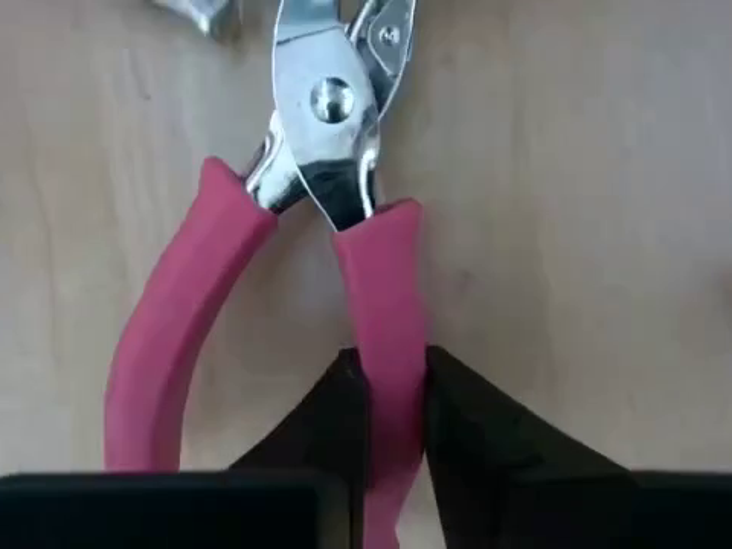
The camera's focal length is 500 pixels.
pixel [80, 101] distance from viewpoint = 5 inches.
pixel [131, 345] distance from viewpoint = 4 inches.
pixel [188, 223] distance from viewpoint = 4 inches.
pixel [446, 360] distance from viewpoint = 4 inches.
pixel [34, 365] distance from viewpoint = 5 inches.
